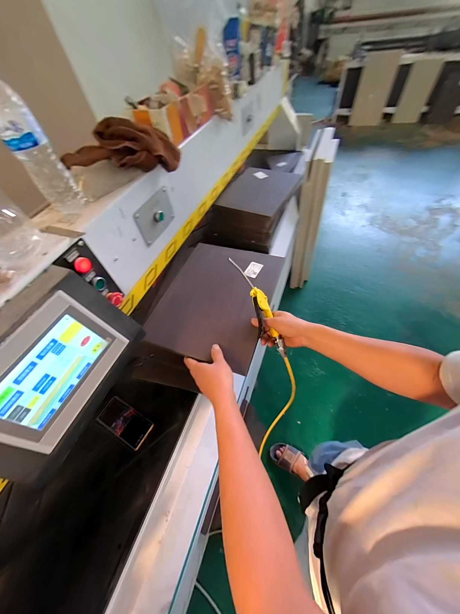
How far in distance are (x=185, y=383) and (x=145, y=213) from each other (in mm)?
483

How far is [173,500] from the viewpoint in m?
0.580

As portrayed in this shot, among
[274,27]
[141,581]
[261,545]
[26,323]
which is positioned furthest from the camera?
[274,27]

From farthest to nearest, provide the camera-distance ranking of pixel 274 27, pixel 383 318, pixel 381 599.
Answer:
pixel 383 318 → pixel 274 27 → pixel 381 599

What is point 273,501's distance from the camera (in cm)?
30.1

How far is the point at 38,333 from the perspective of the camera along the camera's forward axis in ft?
1.100

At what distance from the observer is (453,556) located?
0.560 feet

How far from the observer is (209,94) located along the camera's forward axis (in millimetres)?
702

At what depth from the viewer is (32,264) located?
0.382m

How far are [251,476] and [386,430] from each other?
1.349 meters

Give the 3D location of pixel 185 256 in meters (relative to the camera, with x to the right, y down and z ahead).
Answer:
(-0.157, -0.176, 0.774)

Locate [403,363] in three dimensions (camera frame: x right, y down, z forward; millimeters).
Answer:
(322, 104, 412)

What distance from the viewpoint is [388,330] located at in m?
1.732

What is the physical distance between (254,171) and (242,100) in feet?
0.826

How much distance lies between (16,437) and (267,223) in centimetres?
87.1

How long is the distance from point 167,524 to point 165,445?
17.1cm

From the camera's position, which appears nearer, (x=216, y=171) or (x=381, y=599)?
(x=381, y=599)

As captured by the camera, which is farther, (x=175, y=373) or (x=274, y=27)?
(x=274, y=27)

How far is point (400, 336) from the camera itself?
1.694 m

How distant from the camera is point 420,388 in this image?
1.299 feet

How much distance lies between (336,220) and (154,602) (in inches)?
117.23

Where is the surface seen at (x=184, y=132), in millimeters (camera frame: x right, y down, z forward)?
(-133, -511, 651)

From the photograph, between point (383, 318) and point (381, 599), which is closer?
point (381, 599)
